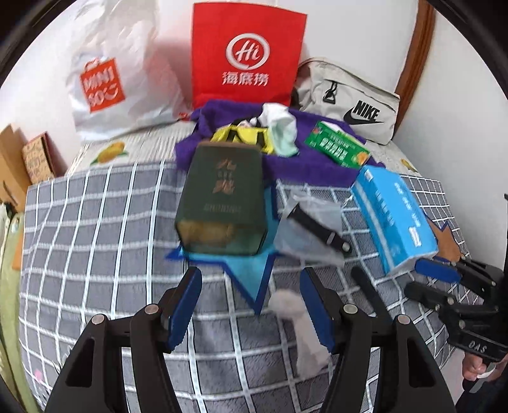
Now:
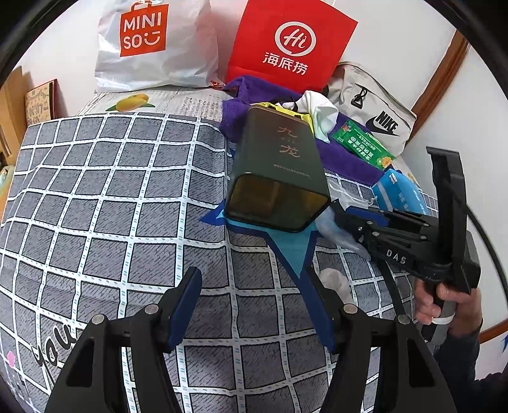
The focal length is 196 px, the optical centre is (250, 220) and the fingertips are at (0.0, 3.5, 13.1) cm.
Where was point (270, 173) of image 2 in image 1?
[201, 215]
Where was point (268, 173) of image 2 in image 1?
[198, 215]
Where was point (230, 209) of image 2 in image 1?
[186, 246]
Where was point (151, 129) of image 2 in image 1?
[124, 182]
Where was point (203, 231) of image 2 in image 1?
[167, 266]
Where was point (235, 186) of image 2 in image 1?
[179, 230]
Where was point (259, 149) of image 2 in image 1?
[194, 194]
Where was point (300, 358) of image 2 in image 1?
[258, 372]
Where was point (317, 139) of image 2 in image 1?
[273, 156]
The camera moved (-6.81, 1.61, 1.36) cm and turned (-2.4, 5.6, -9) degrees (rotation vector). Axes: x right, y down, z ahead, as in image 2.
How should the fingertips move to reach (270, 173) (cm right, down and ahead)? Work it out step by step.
In image 1: (201, 215)
Lens distortion: small
With the camera's turn undone = (201, 215) rotated by (2.4, -5.6, 9) degrees = (182, 197)
Disparity in x = 182 - 270 = -88 px
Pixels from centre = 182 - 250 = -68 px
Depth = (focal length × move right - pixels from centre × move ahead) / disparity = (196 × (-6.81) - (-68) × 1.36) / (-88) = (-1334.76 - (-92.48)) / (-88) = -1242.28 / (-88) = 14.1 cm
Right of the camera = (x - centre x) × depth / focal length = (270 - 250) × 14.1 / 196 = 1.4 cm
Down from the camera = (y - centre y) × depth / focal length = (173 - 220) × 14.1 / 196 = -3.4 cm
From the fingertips = (right, down, depth) - fingertips = (1.4, -3.4, 14.1) - (0.0, 3.5, 13.1) = (1.4, -6.9, 1.0) cm
Between the fingers? no
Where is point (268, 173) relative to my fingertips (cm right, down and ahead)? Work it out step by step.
In image 1: (198, 215)
Lens distortion: small
With the camera's turn undone = (198, 215) rotated by (2.4, -5.6, 9) degrees = (179, 197)
Disparity in x = 179 - 268 = -89 px
Pixels from centre = 179 - 250 = -71 px
Depth = (focal length × move right - pixels from centre × move ahead) / disparity = (196 × (-6.81) - (-71) × 1.36) / (-89) = (-1334.76 - (-96.56)) / (-89) = -1238.2 / (-89) = 13.9 cm
Right of the camera = (x - centre x) × depth / focal length = (268 - 250) × 13.9 / 196 = 1.3 cm
Down from the camera = (y - centre y) × depth / focal length = (173 - 220) × 13.9 / 196 = -3.3 cm
From the fingertips = (right, down, depth) - fingertips = (1.3, -3.3, 13.9) - (0.0, 3.5, 13.1) = (1.3, -6.8, 0.8) cm
Between the fingers? no
